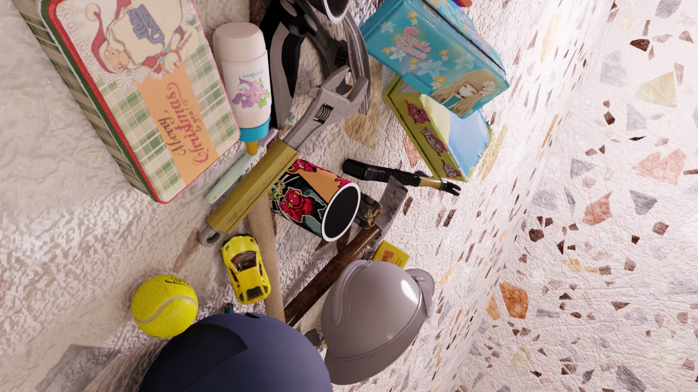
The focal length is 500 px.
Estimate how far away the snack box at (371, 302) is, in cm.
97.8
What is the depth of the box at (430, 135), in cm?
86.4
